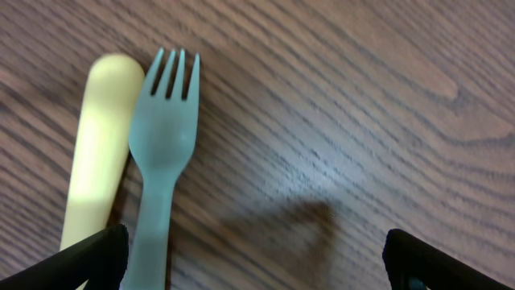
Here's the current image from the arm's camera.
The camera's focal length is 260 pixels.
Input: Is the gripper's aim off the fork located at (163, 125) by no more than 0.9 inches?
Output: No.
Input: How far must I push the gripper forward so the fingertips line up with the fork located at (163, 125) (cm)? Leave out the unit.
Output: 2.7
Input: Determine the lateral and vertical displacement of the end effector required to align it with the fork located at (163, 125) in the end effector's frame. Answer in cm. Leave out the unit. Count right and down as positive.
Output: (-3.7, -3.3)
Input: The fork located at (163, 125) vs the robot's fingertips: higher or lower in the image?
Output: Higher.
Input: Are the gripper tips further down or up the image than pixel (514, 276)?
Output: Up.
